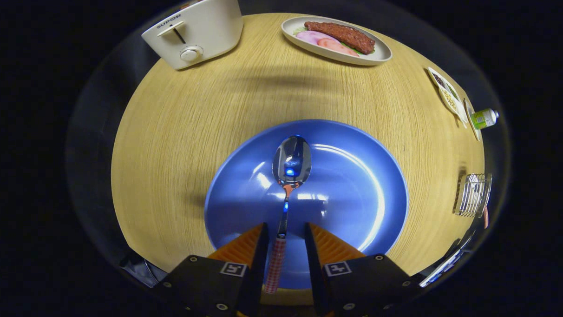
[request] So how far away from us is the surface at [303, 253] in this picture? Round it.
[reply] 15 centimetres
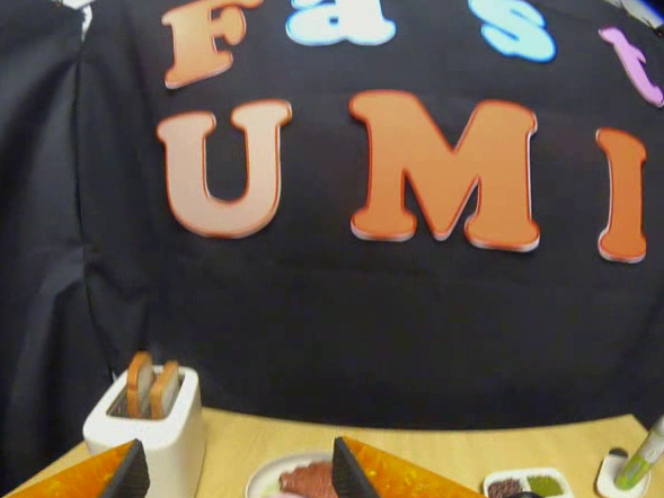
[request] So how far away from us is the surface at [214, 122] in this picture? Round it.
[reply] 72 centimetres
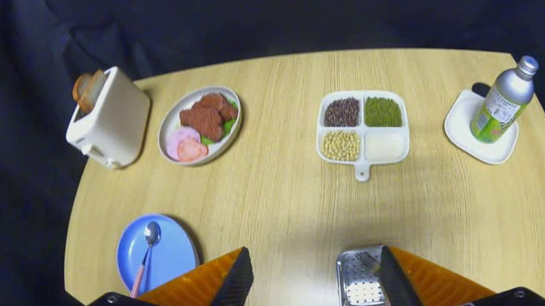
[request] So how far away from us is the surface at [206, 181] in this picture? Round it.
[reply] 50 centimetres
